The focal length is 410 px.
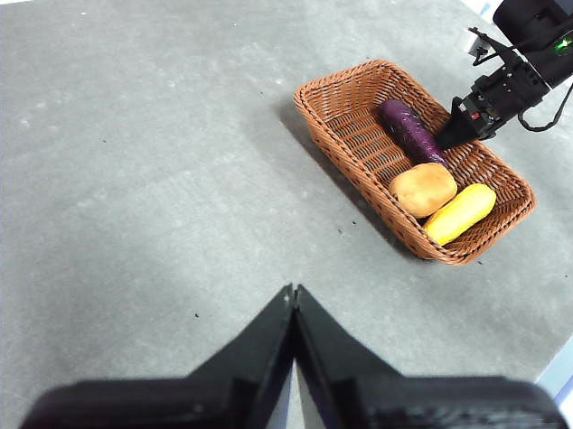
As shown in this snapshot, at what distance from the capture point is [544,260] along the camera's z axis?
1.759ft

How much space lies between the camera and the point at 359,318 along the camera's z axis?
0.433 metres

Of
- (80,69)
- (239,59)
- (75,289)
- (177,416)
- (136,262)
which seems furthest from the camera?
(239,59)

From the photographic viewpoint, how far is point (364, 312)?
438 millimetres

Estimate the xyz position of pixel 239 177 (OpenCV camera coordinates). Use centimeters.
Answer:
(-5.8, -4.6, 50.5)

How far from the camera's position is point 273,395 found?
92 millimetres

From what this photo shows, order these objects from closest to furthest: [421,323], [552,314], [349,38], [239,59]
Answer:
[421,323] < [552,314] < [239,59] < [349,38]

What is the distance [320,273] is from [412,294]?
10.9 centimetres

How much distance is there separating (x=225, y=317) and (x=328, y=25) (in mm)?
580

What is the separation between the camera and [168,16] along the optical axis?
2.162 ft

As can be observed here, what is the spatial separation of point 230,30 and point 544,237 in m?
0.567

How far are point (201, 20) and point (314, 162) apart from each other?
0.328 metres

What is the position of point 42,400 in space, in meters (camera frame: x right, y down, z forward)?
(-0.032, 0.025, 0.055)

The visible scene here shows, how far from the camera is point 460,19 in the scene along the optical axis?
875 mm

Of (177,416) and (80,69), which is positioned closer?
(177,416)

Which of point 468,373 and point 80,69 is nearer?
point 468,373

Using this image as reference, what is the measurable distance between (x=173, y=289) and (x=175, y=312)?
0.92 inches

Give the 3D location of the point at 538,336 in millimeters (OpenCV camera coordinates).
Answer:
(289, 140, 469)

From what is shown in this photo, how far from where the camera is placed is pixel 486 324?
1.518 ft

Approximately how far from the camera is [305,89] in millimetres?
531

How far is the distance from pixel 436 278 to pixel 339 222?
0.430 feet

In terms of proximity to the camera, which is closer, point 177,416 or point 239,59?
point 177,416

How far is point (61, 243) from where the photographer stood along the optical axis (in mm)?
410
